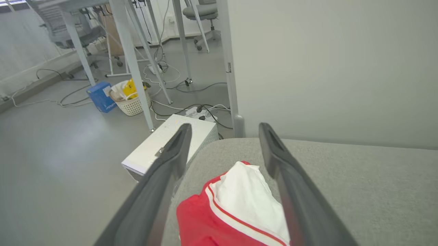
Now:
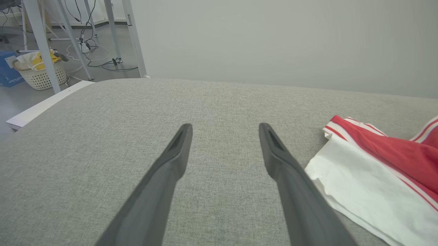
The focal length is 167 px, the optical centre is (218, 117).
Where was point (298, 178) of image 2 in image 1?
on the gripper
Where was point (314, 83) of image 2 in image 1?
out of view
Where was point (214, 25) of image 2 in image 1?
[332, 67]
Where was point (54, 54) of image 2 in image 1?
[141, 83]
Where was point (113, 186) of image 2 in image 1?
out of view
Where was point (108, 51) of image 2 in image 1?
[178, 71]
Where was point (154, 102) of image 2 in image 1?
hidden
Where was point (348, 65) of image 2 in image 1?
out of view
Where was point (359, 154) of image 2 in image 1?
out of view
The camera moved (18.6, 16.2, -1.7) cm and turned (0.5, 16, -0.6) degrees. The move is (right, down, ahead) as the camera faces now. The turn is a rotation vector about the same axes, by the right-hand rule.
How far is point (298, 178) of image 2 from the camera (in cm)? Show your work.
Match in image 1: it moves with the camera, so can't triangulate
Depth by eye ≈ 6.7 cm
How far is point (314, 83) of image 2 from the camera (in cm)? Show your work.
Match in image 1: out of view, so can't triangulate
Depth by eye ≈ 59.3 cm
